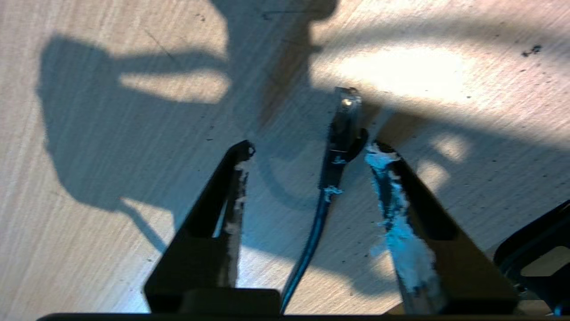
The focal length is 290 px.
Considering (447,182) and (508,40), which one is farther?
(447,182)

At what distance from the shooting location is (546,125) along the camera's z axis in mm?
107

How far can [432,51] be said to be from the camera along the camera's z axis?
0.331 feet

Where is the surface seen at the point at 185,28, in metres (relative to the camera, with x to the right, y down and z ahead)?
(-0.039, -0.053, 0.113)

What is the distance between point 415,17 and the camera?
96 mm

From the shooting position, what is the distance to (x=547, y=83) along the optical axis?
100 mm

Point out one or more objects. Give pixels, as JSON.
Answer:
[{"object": "ethernet cable", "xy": [332, 178]}]

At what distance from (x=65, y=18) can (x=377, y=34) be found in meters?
0.123

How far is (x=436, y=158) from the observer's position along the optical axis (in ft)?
0.400

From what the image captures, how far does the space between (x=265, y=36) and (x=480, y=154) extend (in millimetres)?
99

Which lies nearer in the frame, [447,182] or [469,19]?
[469,19]

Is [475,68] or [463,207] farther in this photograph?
[463,207]

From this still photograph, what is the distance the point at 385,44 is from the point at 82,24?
0.390 ft

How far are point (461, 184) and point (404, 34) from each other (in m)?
0.070

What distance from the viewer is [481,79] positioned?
10.3 centimetres

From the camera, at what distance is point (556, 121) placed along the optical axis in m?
0.106

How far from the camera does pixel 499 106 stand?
10.7cm

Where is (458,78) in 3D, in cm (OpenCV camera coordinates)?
(6.3, -3.1, 10.4)
